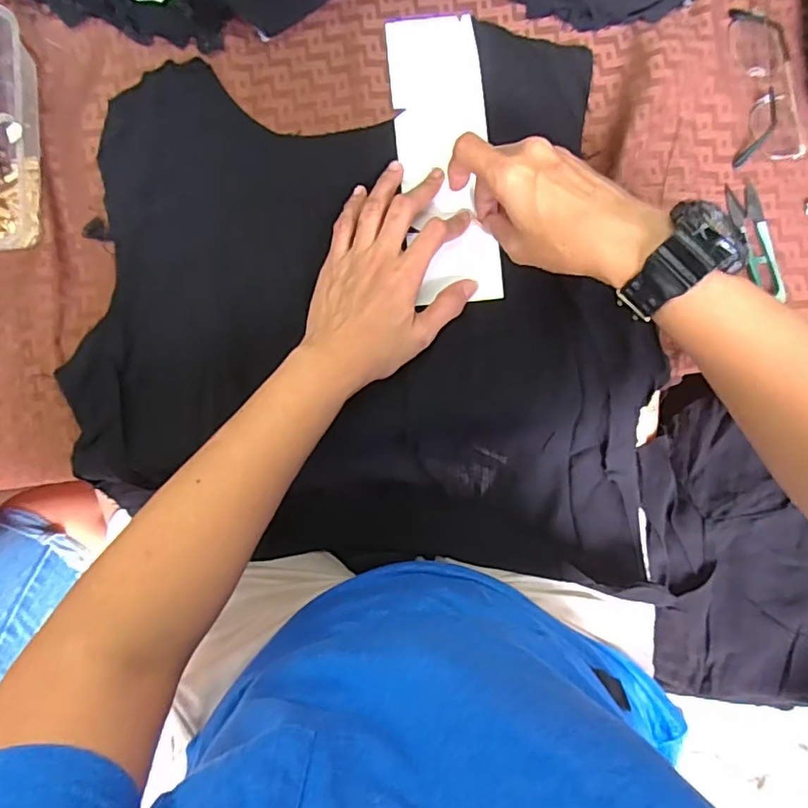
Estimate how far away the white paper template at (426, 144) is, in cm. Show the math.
Edge pixels: (444, 16), (473, 301)
True size ~ 22.6 cm
Size in the image = sqrt((473 - 444)**2 + (301 - 16)**2) = 286 px
Focal length ~ 540 px
Distance from the camera = focal length * true size / size in the image = 540 * 22.6 / 286 = 42.7 cm
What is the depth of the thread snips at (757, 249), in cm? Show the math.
Edge pixels: (745, 185), (782, 302)
True size ~ 9.6 cm
Size in the image = sqrt((782 - 745)**2 + (302 - 185)**2) = 123 px
Distance from the camera = focal length * true size / size in the image = 540 * 9.6 / 123 = 42.1 cm
